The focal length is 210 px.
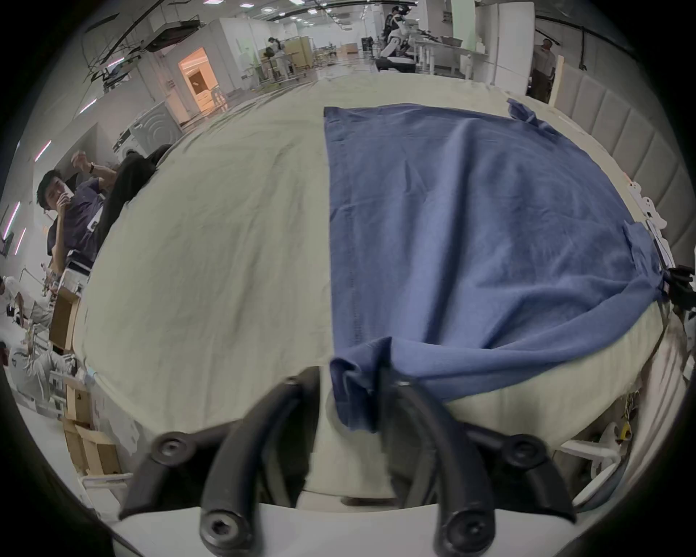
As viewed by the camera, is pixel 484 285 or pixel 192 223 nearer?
pixel 484 285

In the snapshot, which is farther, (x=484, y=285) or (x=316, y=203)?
(x=316, y=203)

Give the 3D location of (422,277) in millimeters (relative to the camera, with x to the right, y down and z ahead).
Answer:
(54, -1, 145)

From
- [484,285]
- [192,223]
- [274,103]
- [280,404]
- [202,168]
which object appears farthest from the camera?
[274,103]

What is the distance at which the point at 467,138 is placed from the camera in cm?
23.8

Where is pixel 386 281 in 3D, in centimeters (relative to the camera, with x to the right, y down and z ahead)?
(2.9, 0.2, 15.0)

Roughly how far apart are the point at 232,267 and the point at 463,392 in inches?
8.60

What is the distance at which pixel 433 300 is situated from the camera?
13.4cm

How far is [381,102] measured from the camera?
338 millimetres

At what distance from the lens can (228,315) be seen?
0.510 ft

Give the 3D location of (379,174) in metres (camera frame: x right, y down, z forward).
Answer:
(0.034, -0.115, 0.206)

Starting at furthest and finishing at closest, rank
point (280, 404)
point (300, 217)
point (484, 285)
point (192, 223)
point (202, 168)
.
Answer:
point (202, 168)
point (192, 223)
point (300, 217)
point (484, 285)
point (280, 404)

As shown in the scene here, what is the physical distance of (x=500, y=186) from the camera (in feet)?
0.60

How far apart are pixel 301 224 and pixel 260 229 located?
4.6 cm

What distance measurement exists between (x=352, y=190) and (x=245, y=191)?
0.14 metres

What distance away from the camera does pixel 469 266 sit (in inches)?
5.73

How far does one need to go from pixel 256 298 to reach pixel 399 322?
4.47 inches

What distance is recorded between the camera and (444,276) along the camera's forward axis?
141 mm

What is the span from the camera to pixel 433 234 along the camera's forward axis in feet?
0.52

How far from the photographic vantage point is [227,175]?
0.878ft

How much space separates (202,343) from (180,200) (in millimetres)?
288

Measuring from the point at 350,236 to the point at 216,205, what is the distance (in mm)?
200

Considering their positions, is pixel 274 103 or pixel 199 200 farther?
pixel 274 103
